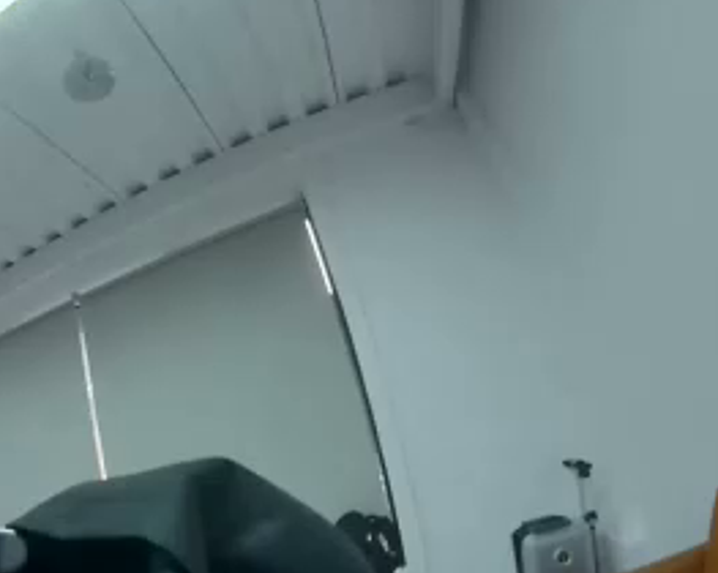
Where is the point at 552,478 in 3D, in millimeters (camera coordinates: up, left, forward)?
(-805, -943, 1864)

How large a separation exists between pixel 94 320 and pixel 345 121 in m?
2.081

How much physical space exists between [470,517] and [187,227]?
88.74 inches

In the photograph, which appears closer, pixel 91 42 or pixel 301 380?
pixel 91 42

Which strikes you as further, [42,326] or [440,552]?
[42,326]

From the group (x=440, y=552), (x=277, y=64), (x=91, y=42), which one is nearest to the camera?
(x=91, y=42)

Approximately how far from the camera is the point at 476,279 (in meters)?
2.194

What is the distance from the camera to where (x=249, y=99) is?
86.56 inches

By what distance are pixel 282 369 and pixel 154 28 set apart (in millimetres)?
1793

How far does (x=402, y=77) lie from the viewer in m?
2.481

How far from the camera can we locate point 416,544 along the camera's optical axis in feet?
5.844

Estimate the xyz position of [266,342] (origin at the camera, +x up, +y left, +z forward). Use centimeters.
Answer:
(-31.0, 51.3, 235.0)

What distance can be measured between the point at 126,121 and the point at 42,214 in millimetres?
918

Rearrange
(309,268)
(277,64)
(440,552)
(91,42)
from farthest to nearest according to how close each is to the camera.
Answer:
(309,268) > (277,64) > (440,552) > (91,42)

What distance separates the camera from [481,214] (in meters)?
2.308

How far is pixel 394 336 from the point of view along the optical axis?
6.954 feet

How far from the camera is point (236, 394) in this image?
7.409ft

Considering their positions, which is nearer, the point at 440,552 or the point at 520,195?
the point at 440,552

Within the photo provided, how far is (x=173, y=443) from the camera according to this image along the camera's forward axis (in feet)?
7.138

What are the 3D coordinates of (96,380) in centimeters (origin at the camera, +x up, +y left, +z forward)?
(-58.4, 172.2, 235.0)

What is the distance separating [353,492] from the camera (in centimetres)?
204.1

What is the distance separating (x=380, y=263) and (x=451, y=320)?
447 millimetres

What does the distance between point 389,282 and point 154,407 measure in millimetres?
1562
